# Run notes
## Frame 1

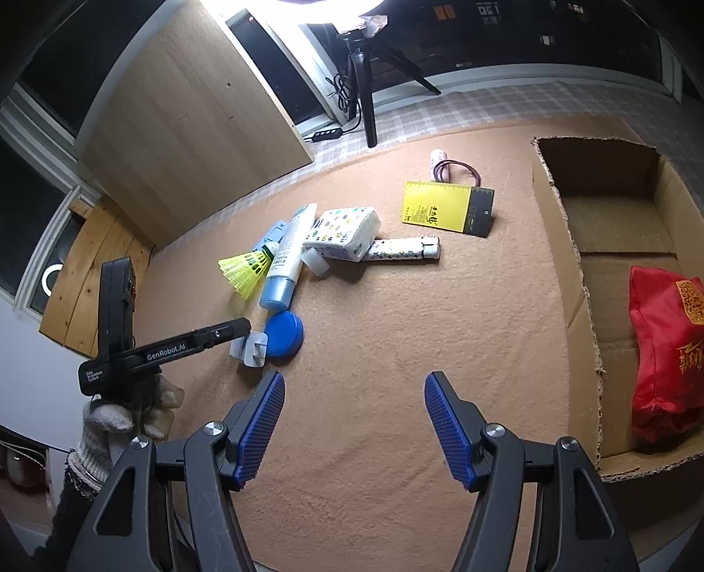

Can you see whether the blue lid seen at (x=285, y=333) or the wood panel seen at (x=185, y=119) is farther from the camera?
the wood panel
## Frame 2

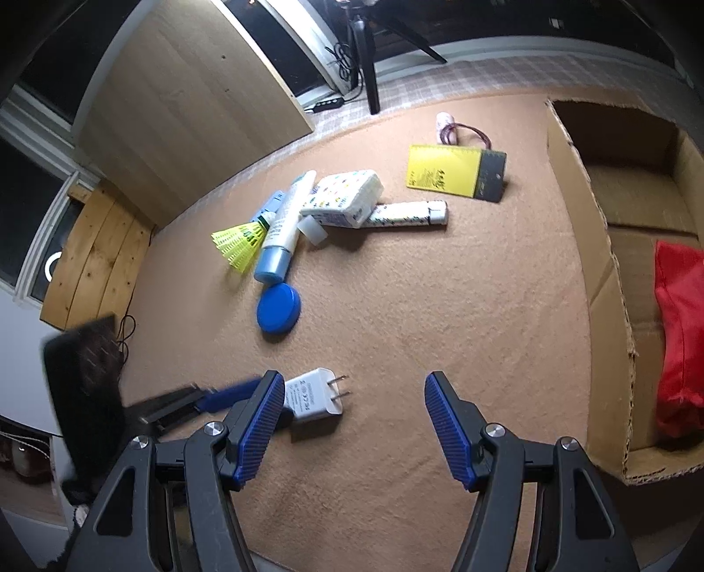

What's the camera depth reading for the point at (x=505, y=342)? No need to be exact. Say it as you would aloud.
sixteen centimetres
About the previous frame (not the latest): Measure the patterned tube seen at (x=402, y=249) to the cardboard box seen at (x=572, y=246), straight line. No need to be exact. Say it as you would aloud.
fifteen centimetres
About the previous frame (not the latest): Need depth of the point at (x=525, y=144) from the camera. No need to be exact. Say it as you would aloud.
twenty-four centimetres
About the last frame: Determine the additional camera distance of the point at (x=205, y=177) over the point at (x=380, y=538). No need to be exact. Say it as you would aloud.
thirty-three centimetres
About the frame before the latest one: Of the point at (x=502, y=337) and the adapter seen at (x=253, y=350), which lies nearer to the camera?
the point at (x=502, y=337)
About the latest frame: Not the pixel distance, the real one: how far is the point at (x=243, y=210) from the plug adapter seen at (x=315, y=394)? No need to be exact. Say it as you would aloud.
thirty-two centimetres
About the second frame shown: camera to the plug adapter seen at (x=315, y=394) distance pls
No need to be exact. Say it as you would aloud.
nineteen centimetres
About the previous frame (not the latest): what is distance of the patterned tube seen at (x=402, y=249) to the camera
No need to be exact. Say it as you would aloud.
twenty-five centimetres
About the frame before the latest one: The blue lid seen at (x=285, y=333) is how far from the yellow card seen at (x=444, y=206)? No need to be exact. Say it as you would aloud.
twenty centimetres
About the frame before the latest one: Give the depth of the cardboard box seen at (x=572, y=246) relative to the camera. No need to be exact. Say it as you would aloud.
twelve centimetres
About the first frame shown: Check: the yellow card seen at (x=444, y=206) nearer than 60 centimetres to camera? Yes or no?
yes
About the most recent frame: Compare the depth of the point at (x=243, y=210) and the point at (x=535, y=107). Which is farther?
the point at (x=243, y=210)
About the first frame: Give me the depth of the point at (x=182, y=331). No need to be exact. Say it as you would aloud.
forty centimetres
